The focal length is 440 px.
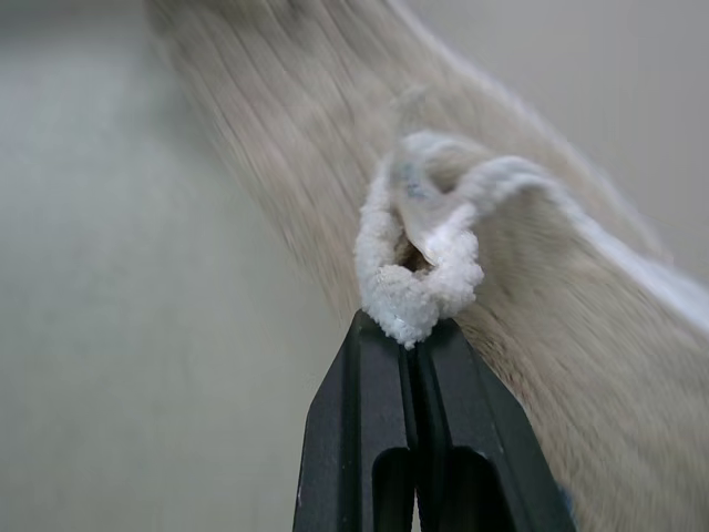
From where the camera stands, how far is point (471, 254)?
8.7 centimetres

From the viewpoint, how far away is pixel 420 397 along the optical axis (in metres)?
0.072

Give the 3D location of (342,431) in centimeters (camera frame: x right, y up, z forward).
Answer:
(-0.1, -2.4, 6.3)

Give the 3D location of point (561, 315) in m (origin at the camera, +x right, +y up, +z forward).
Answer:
(0.050, -0.012, 0.102)

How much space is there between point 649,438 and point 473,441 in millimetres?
54

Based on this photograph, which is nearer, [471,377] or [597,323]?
[471,377]

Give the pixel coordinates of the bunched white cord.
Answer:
(412,290)

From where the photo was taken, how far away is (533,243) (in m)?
0.107

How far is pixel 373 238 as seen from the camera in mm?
89

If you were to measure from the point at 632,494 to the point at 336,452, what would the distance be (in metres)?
0.067

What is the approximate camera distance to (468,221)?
0.306 feet

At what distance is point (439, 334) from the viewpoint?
0.075 metres

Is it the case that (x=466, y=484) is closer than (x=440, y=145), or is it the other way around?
(x=466, y=484)

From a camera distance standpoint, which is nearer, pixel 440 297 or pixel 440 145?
pixel 440 297

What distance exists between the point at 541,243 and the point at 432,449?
0.211 feet

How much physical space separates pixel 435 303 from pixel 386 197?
0.032 m

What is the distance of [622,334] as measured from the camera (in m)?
0.100

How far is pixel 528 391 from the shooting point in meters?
0.094
